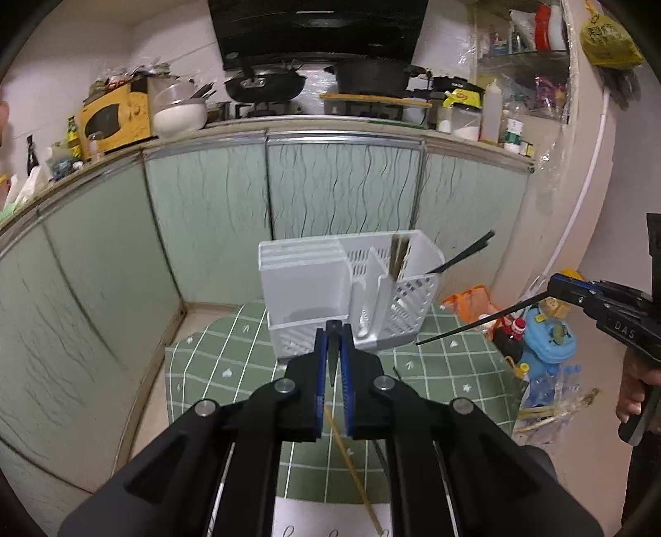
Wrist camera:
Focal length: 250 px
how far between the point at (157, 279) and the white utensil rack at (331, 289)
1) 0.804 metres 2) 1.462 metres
1) 0.804 metres

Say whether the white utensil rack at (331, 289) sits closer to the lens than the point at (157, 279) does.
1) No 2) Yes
2) Yes

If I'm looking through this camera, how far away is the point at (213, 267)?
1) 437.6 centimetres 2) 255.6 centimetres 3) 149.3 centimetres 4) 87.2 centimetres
4) 87.2 centimetres

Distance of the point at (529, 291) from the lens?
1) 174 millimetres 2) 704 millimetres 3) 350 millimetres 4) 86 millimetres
2) 704 millimetres

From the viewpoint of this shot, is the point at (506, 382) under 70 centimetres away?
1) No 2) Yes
2) Yes

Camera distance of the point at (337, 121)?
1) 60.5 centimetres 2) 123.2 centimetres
1) 60.5 centimetres

